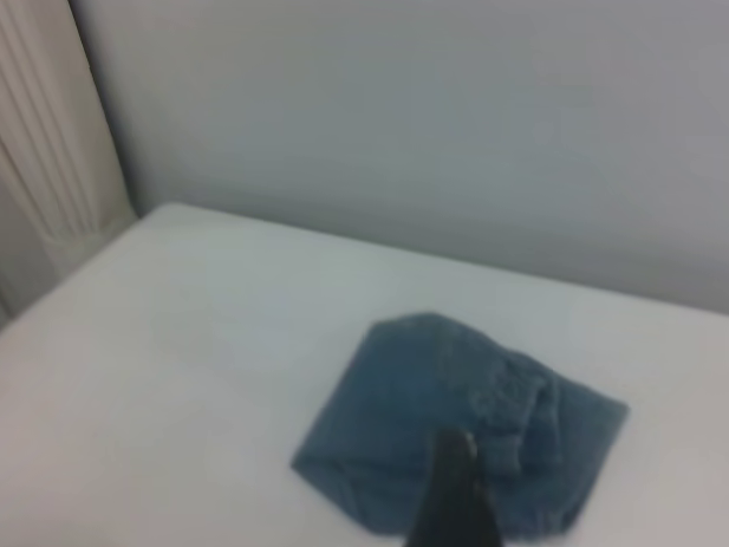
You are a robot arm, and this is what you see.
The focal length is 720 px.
Along the viewing direction, how far away is the point at x=345, y=392?
About 772 millimetres.
Along the viewing direction, how far away is the point at x=98, y=151?
About 1204 millimetres.
Along the viewing direction, how far away is the point at x=338, y=241?
About 1066 millimetres.
Along the viewing direction, how far away is the point at x=279, y=525?
About 701 millimetres.
Along the viewing direction, how far away is the point at x=223, y=167?
About 1209 millimetres.
Along the viewing direction, how far away is the point at x=612, y=454?
About 711 millimetres.
quick q: the point at x=26, y=32 under 2000 millimetres from the cam? (Y/N)
Y
How distant is the point at x=612, y=454 from the point at x=26, y=32?
They're about 922 millimetres apart.
